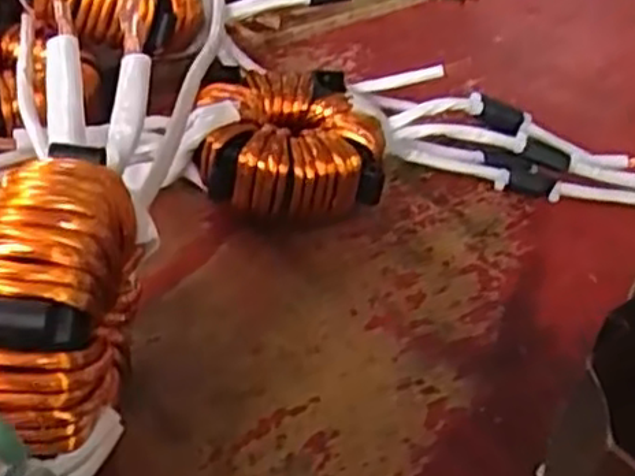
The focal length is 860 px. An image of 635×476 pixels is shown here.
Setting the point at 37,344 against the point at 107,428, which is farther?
the point at 107,428

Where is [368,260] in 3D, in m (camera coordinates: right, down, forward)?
(0.030, 0.013, 0.507)

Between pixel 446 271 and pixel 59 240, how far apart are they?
0.892 feet

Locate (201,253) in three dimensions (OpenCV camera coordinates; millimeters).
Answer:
(-67, 9, 493)

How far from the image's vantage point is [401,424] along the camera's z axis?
1.361ft

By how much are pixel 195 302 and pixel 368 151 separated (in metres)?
0.140

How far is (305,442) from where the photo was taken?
399 mm

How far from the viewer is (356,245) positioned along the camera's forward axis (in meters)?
0.515

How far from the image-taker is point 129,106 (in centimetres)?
40.3

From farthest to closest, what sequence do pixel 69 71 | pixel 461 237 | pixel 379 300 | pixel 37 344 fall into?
pixel 461 237 → pixel 379 300 → pixel 69 71 → pixel 37 344

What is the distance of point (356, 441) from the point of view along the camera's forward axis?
1.321 feet

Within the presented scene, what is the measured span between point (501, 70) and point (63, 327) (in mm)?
509

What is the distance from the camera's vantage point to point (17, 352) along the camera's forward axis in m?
0.278

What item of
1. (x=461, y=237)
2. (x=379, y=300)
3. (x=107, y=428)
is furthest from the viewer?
(x=461, y=237)

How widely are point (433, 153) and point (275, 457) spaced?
0.847ft

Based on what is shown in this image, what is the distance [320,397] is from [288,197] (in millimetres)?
126

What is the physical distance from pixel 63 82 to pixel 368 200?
192mm

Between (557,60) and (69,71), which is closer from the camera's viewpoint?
(69,71)

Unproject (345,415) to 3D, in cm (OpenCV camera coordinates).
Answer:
(1.4, 8.6, 41.5)

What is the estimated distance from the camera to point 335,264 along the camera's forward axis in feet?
1.646

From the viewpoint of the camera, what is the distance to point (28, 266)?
11.13 inches

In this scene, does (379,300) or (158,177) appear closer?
(158,177)

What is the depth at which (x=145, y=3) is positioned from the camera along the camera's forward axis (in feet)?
1.740
